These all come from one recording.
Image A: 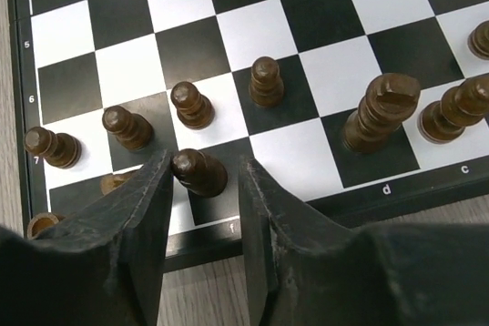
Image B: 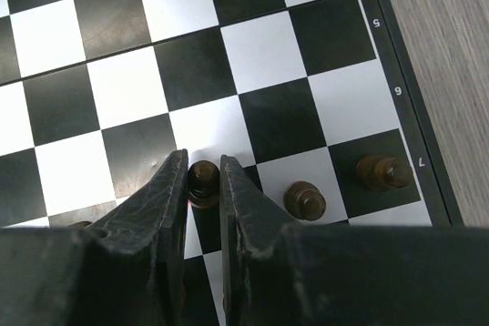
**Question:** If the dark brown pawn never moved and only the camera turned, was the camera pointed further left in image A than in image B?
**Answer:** No.

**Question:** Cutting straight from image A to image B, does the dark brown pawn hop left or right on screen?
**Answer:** Right.

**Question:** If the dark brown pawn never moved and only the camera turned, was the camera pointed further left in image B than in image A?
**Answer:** Yes.

